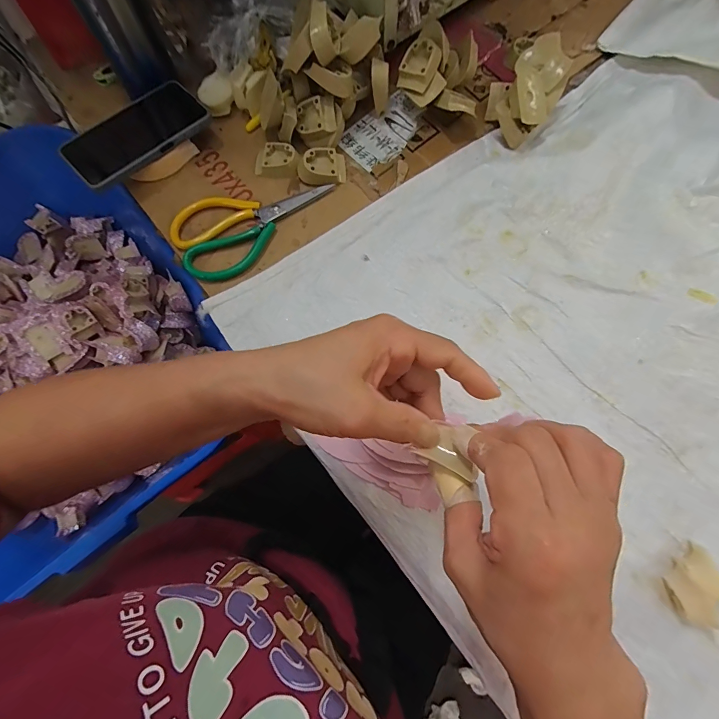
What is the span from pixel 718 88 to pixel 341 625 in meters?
0.726

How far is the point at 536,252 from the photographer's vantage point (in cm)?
41.7

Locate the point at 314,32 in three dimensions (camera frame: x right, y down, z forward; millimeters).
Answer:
(-46, -331, 375)

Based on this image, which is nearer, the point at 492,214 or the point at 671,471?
the point at 671,471

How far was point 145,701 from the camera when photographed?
14.9 cm

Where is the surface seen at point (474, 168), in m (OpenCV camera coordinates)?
(0.138, -0.230, 0.445)

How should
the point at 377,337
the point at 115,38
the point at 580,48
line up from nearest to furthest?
the point at 377,337 → the point at 115,38 → the point at 580,48

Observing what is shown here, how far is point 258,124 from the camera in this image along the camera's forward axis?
18.81 inches

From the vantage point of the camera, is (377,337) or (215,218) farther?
(215,218)

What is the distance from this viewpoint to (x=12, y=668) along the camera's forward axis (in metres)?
0.141

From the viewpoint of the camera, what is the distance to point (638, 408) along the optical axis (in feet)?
1.223

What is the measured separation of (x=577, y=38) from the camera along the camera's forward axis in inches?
19.12

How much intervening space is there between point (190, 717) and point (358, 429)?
0.138 meters

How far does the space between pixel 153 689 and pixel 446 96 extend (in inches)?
21.78

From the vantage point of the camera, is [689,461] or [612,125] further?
[612,125]

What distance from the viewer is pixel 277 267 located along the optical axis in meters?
0.419

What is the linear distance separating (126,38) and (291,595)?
59.5 centimetres

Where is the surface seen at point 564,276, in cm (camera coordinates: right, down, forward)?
(22.7, -9.1, 40.9)

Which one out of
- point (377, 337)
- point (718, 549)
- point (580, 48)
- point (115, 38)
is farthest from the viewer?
point (580, 48)

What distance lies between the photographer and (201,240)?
424 millimetres

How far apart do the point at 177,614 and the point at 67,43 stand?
0.677 metres

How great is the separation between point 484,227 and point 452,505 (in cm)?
33.7

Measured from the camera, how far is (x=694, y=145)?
42.9 cm
